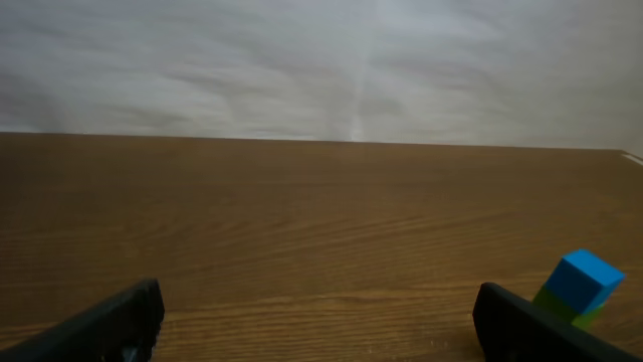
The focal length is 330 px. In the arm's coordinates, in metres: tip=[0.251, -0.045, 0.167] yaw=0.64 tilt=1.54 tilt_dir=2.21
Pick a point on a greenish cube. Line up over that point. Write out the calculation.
Greenish cube: at (555, 303)
Spot straight below the gripper: below the picture
Offset right in the picture ≈ 0.195 m
Offset up in the picture ≈ 0.111 m
Picture right, in the arm's axes = (cos(yaw), sin(yaw)) = (cos(0.64), sin(0.64)) = (0.802, 0.597)
Picture up, in the arm's axes = (-sin(yaw), cos(yaw)) = (-0.597, 0.802)
Move = offset right · picture right + offset up · picture up = 0.195 · (0.802, 0.597) + 0.111 · (-0.597, 0.802) = (0.090, 0.205) m
Goal = tip + move = (0.251, -0.045) + (0.090, 0.205) = (0.341, 0.160) m
Length of the move = √(0.090² + 0.205²) = 0.224 m
Lined up to begin with (within 0.02 m)? 0.224 ≥ 0.02, so no
